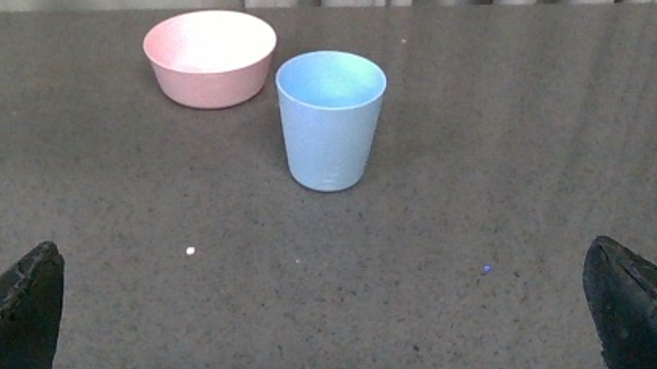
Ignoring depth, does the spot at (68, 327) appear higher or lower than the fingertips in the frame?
In the frame, the spot at (68, 327) appears lower than the fingertips.
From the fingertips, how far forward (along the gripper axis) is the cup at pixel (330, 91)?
13.9 inches along the approach axis.
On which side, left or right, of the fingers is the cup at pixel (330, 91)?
That's right.
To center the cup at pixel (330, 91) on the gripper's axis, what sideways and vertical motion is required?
Move 1.5 inches to the right and 6.2 inches down.
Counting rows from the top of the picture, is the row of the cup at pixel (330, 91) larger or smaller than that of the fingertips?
The row number is smaller for the cup at pixel (330, 91).
